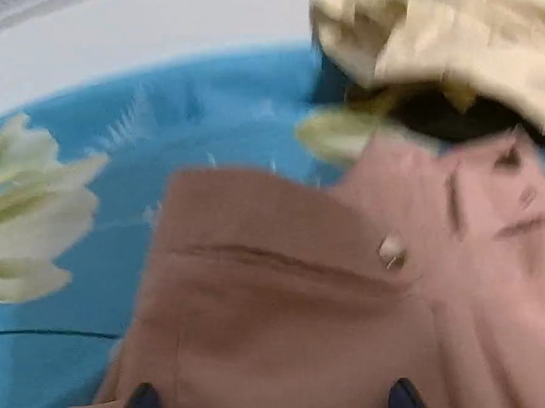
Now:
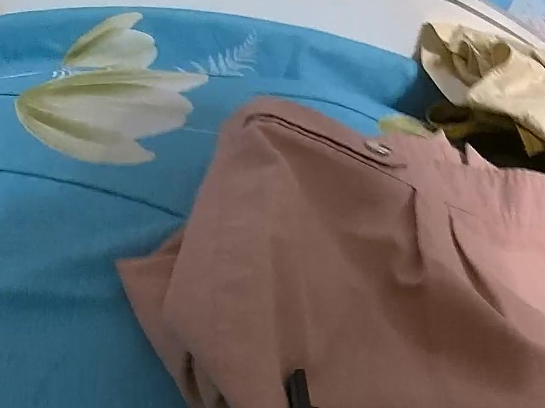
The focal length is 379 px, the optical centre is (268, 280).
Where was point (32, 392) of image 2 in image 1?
out of view
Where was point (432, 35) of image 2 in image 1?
[323, 10]
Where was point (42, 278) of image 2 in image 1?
out of view
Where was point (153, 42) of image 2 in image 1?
[50, 134]
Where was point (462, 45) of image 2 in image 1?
[357, 9]
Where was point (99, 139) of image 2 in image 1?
[23, 272]
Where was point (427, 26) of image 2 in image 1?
[315, 0]
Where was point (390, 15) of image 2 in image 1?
[272, 10]
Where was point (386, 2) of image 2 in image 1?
out of view
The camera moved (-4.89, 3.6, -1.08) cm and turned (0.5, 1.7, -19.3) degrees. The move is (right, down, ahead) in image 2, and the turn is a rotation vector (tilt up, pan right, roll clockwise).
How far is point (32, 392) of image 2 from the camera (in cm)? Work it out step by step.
In image 1: out of view, so can't triangulate
Estimated depth ~ 12.1 cm
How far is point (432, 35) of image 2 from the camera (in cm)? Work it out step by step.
In image 1: (323, 10)
Lens distortion: too large to triangulate
Estimated depth ~ 31.9 cm
